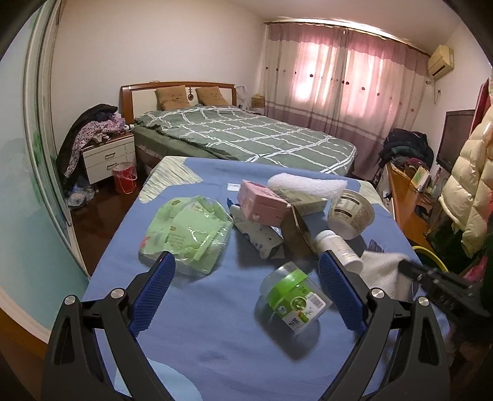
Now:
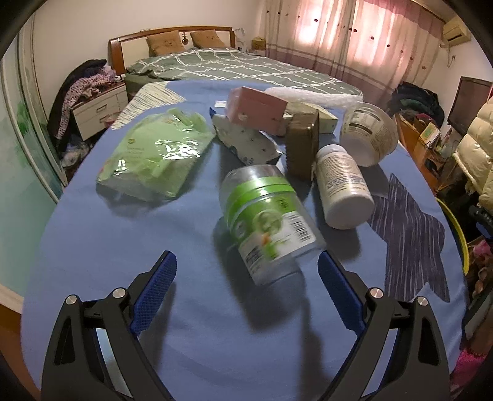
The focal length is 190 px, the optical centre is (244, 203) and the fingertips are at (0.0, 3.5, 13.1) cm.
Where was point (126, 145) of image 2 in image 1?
[165, 228]
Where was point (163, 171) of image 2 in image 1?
[201, 256]
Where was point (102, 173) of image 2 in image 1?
[145, 247]
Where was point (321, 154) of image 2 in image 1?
[317, 240]
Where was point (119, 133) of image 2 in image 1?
[148, 208]
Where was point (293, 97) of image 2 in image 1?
[291, 187]
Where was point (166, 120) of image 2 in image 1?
[193, 207]
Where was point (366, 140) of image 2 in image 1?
[346, 222]
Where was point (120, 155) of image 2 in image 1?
[162, 236]
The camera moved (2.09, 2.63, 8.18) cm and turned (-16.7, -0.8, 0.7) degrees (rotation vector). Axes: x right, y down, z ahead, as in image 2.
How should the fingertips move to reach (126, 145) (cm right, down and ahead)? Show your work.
Match in image 1: (165, 228)
Lens distortion: too large to triangulate
Depth: about 15.7 cm
Right of the camera: about -11.8 cm
Down from the camera: about -5.8 cm
Offset = (right, down, depth) - fingertips = (-11.8, -5.8, 15.7) - (0.0, 3.5, 13.1) = (-11.8, -9.3, 2.6) cm
Between the fingers? no
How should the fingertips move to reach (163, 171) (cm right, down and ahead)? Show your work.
Match in image 1: (201, 256)
Lens distortion: too large to triangulate
Depth: about 15.1 cm
Right of the camera: about -7.0 cm
Down from the camera: about -2.7 cm
Offset = (right, down, depth) - fingertips = (-7.0, -2.7, 15.1) - (0.0, 3.5, 13.1) = (-7.0, -6.2, 2.0) cm
Between the fingers? no
